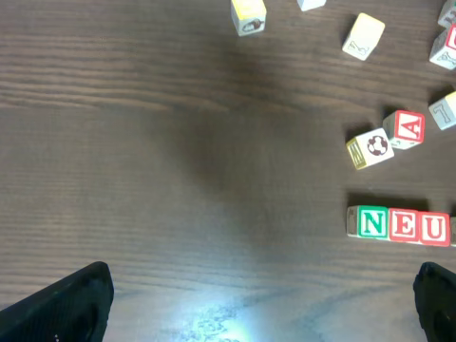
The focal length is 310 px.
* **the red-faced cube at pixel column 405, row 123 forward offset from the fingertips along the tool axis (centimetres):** 22.5
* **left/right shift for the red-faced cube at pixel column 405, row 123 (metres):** right: 0.144
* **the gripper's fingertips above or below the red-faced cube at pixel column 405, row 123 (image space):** below
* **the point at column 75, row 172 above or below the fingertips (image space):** above
